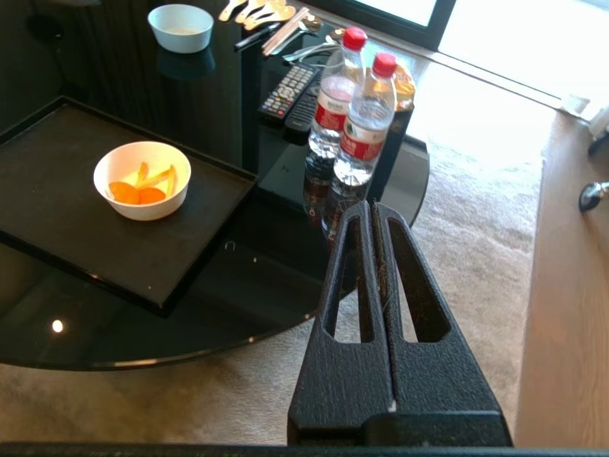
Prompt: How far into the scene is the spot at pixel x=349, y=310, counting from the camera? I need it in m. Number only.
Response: 1.025

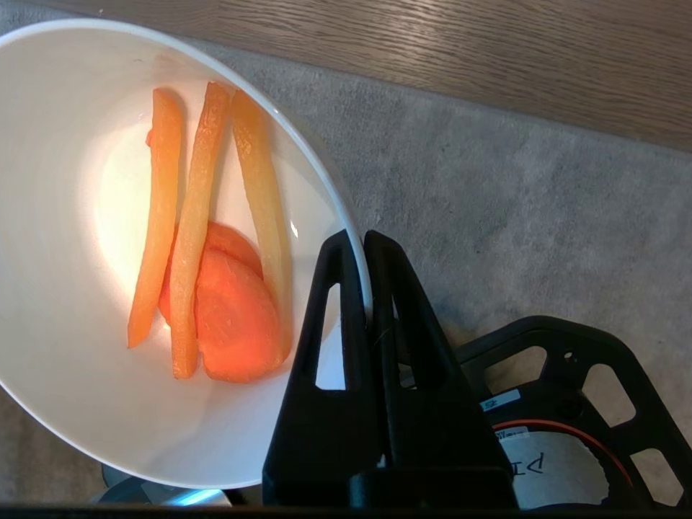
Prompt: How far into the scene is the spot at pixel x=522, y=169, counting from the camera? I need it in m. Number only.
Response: 0.713

